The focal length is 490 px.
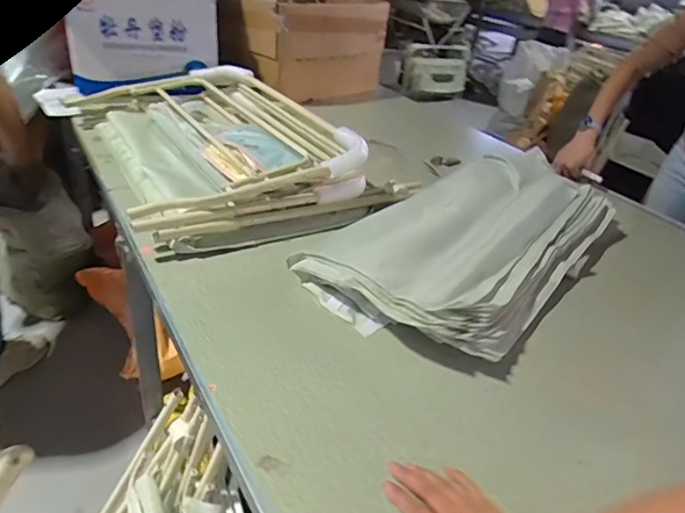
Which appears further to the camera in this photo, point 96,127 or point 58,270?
point 58,270

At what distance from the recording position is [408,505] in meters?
0.509

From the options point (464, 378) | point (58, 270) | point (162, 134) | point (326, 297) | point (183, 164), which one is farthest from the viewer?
point (58, 270)

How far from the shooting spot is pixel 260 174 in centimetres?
93.0

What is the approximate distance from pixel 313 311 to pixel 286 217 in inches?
10.12

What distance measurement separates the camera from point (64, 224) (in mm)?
1820

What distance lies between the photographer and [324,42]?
1.725m

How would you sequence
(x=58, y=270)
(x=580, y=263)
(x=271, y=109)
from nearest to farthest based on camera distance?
(x=580, y=263), (x=271, y=109), (x=58, y=270)

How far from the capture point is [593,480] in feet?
1.910

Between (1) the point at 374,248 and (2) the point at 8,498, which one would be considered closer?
(1) the point at 374,248

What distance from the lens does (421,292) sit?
821mm

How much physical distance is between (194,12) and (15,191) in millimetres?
791

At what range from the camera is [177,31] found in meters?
1.497

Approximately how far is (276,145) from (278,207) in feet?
0.548

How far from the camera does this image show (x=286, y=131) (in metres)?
1.317

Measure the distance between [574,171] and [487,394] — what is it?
93.8cm

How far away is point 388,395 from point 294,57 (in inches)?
51.68

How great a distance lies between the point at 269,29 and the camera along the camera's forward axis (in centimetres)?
156.7

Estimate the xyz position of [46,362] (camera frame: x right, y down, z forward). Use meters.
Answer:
(-0.990, 0.354, 1.649)

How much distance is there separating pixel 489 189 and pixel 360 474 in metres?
0.830

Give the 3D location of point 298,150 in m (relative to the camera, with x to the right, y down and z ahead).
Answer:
(-0.092, -0.220, 1.022)

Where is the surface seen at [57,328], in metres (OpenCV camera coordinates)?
(-1.005, 0.255, 1.735)

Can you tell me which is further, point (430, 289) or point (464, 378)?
point (430, 289)
